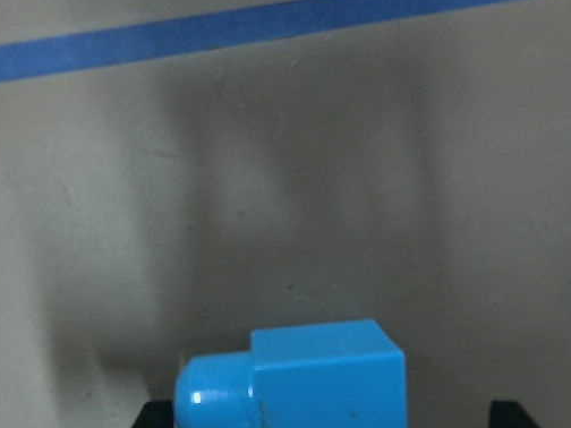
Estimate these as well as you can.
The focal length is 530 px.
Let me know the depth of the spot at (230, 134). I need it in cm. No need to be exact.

15cm

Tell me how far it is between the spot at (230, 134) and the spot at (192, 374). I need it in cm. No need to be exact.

7cm

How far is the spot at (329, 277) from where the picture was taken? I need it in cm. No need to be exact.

16cm

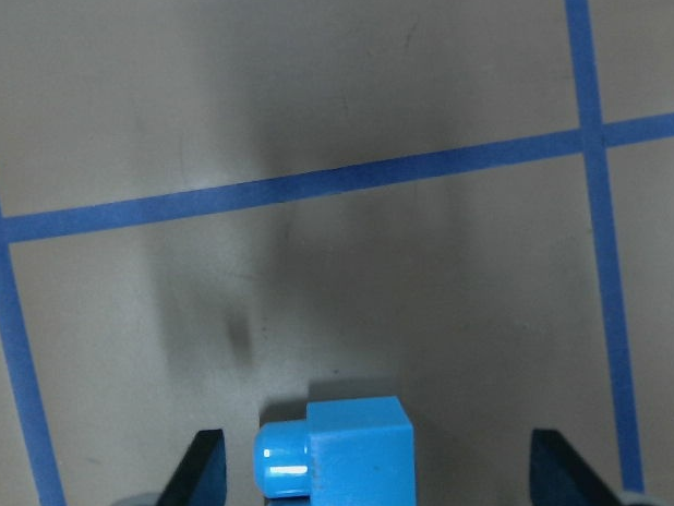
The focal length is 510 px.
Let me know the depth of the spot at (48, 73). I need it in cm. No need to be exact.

19cm

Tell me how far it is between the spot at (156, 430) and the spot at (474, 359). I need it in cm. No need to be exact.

13cm

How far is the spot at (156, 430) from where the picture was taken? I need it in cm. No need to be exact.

20cm

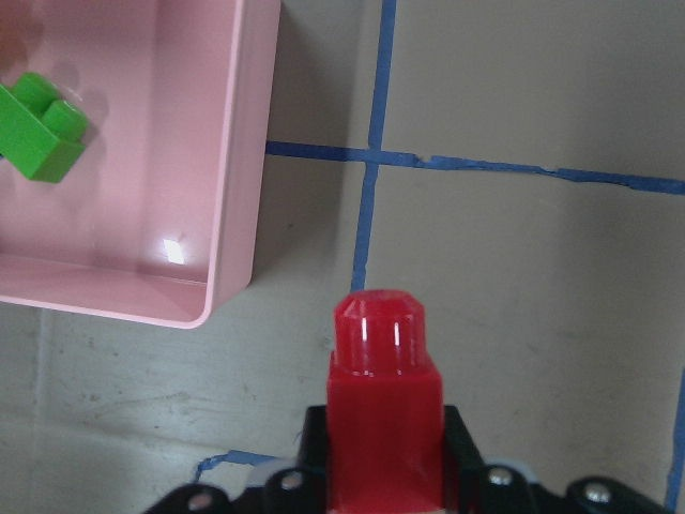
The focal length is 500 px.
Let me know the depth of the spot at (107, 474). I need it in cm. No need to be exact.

40cm

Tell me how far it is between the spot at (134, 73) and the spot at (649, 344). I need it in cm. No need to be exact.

42cm

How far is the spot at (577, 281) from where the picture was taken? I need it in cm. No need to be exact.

35cm

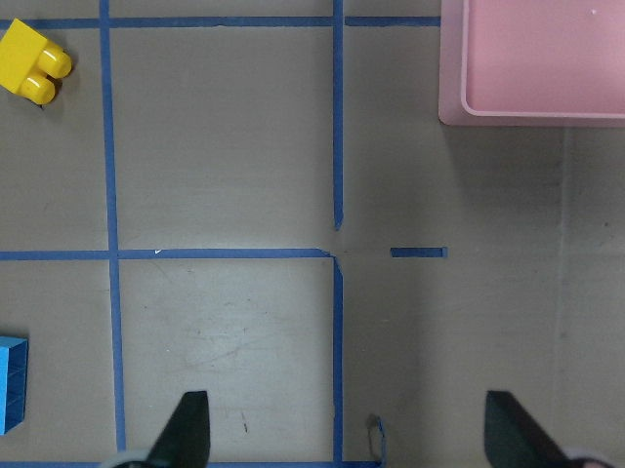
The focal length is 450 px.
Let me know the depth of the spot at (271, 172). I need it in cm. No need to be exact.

48cm

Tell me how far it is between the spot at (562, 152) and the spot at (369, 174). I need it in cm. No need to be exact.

20cm

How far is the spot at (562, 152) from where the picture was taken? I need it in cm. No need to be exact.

47cm

